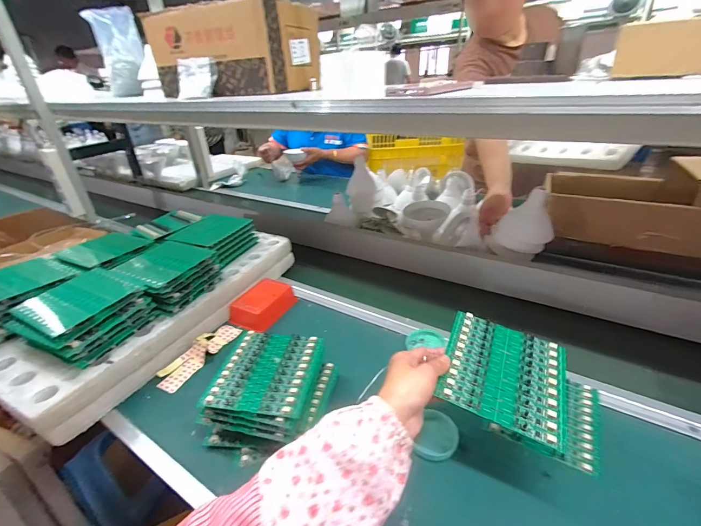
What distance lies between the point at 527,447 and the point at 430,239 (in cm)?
53.5

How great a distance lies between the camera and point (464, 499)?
37.9 centimetres

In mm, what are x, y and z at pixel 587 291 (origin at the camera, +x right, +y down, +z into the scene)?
(482, 59, 682)

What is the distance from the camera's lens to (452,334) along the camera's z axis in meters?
0.439

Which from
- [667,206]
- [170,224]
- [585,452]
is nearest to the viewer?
[585,452]

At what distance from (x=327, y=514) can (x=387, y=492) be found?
5.3 centimetres

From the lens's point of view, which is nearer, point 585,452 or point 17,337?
point 585,452

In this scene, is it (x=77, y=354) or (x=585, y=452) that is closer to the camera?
(x=585, y=452)

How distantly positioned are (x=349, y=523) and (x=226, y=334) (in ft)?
1.483

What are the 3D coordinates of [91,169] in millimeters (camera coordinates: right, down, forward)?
(-1661, -598, 2058)

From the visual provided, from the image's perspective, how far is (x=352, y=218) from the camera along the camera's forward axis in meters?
0.976

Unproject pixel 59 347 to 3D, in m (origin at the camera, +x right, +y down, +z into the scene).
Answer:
(-0.405, 0.117, 0.447)

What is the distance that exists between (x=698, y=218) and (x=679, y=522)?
600 millimetres

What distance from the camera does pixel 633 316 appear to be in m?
0.647

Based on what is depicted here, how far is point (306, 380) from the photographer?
0.444 meters

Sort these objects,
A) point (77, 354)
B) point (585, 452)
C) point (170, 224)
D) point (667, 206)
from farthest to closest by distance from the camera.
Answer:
point (170, 224), point (667, 206), point (77, 354), point (585, 452)

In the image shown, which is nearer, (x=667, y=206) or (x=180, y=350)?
(x=180, y=350)

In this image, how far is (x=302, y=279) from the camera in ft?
2.684

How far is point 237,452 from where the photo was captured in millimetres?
431

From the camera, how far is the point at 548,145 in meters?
1.022

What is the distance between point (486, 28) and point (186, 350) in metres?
1.221

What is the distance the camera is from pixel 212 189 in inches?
62.00

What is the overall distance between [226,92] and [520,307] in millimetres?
857
